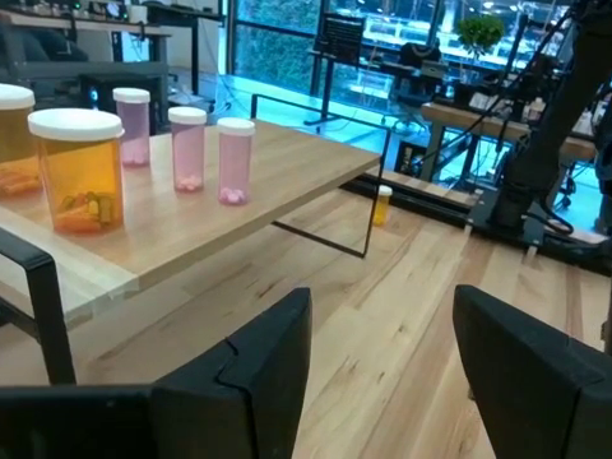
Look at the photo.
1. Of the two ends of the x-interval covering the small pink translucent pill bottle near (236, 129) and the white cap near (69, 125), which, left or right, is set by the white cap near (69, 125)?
Left
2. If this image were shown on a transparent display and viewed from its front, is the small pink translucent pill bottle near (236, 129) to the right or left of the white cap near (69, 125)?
Right
